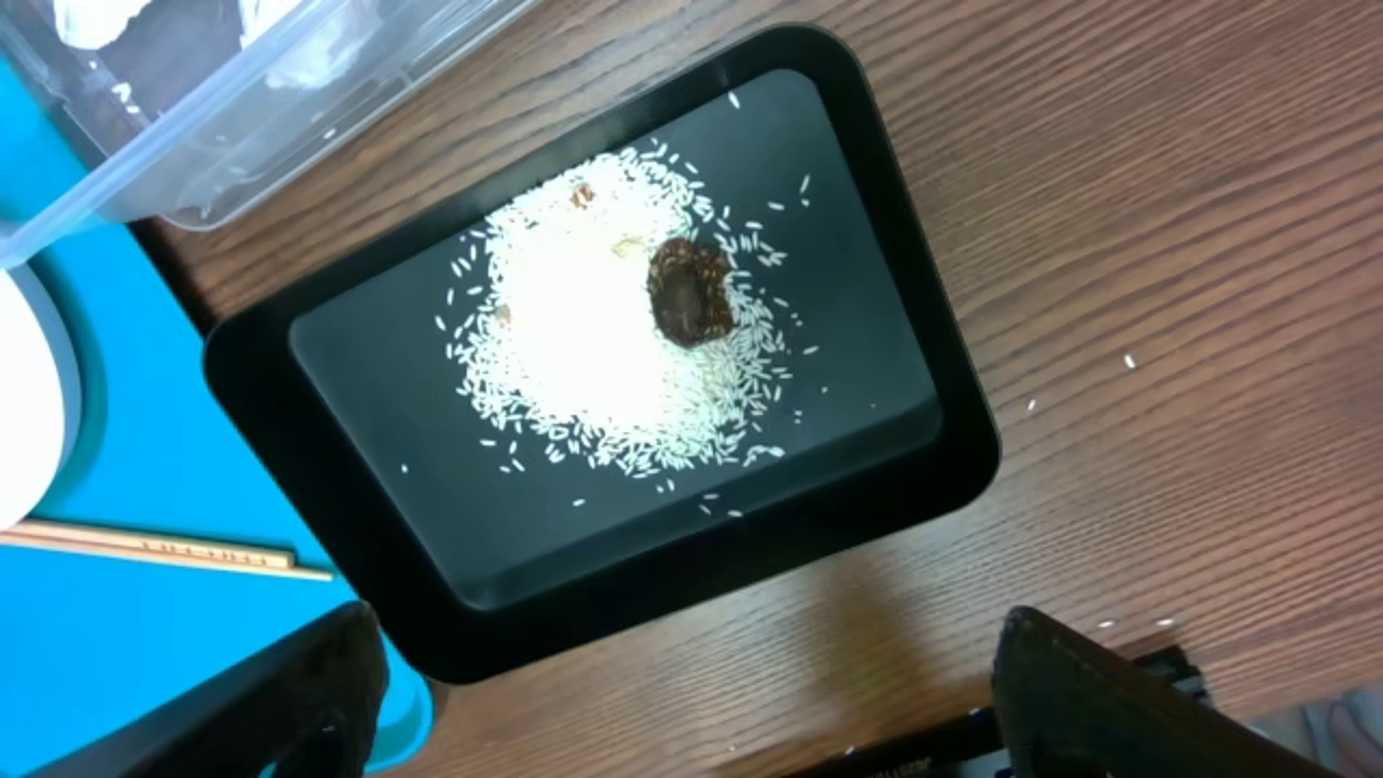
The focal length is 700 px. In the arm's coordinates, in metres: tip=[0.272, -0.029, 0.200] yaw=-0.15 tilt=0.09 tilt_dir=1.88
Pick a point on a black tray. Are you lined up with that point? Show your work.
Black tray: at (502, 575)
Going straight down, the gripper lands at: (707, 312)
Gap right in the image ≈ -0.099 m
Gap up in the image ≈ -0.140 m
Image right, in the arm's axes = (cos(yaw), sin(yaw)) = (cos(-0.15), sin(-0.15)) = (0.989, -0.149)
Image up, in the arm's axes = (-sin(yaw), cos(yaw)) = (0.149, 0.989)
Move = gap right × image right + gap up × image up = -0.099 × (0.989, -0.149) + (-0.140) × (0.149, 0.989) = (-0.119, -0.124) m
Goal = tip + move = (0.272, -0.029) + (-0.119, -0.124) = (0.153, -0.153) m
Length of the move = √((-0.119)² + (-0.124)²) = 0.172 m
Lined up (within 0.02 m)? 0.172 ≥ 0.02, so no
